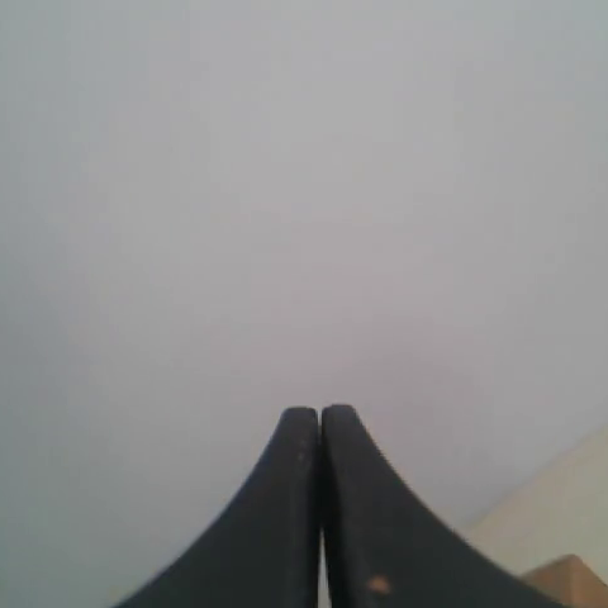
Ignoring sideways offset, the box at column 571, row 580 is ahead of the fingertips along the approach axis by 7 inches.
Aiming the tool tip at the box at column 571, row 580 without moving forward requires 6 inches to the right and 8 inches down.
